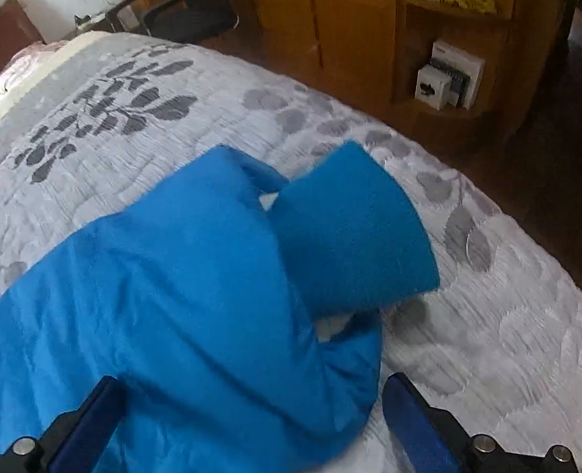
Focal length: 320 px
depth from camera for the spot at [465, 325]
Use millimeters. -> 106 millimeters
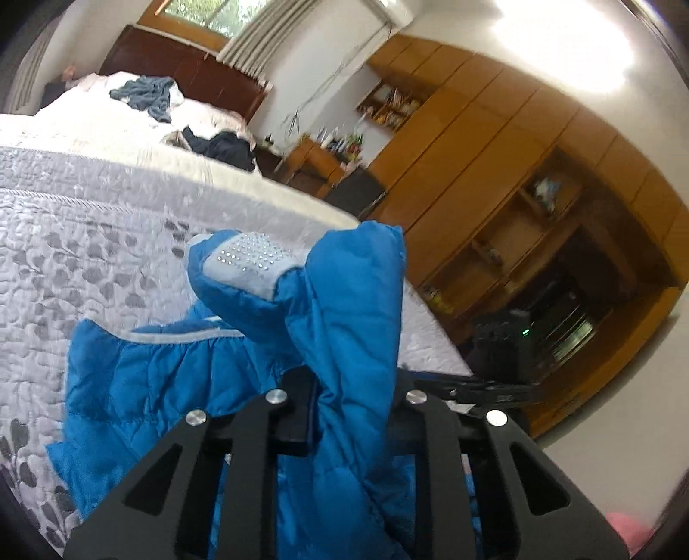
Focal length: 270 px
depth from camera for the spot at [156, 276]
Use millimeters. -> 275 millimeters
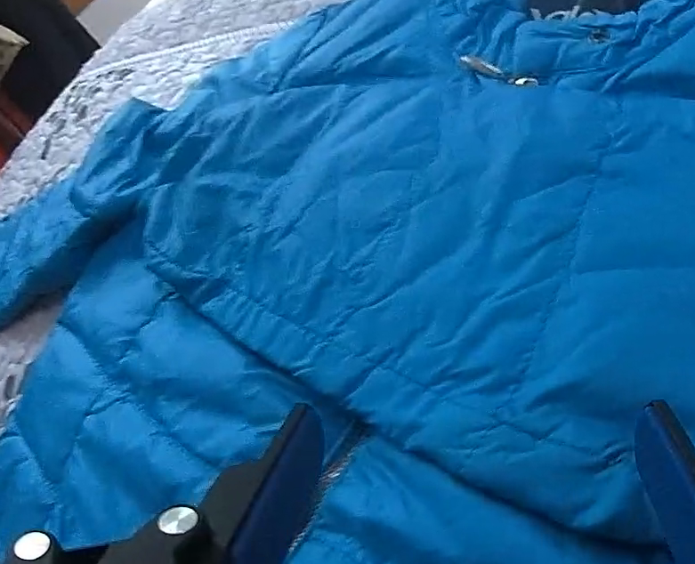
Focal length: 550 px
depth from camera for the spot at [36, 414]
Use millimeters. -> 268 millimeters
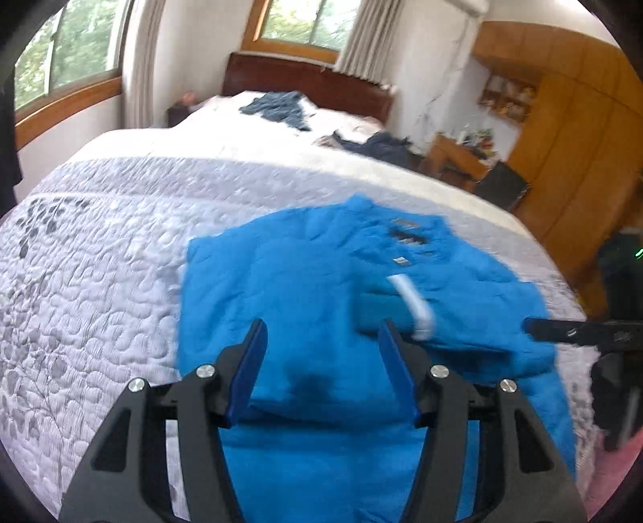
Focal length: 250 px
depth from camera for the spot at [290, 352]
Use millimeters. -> 138 millimeters
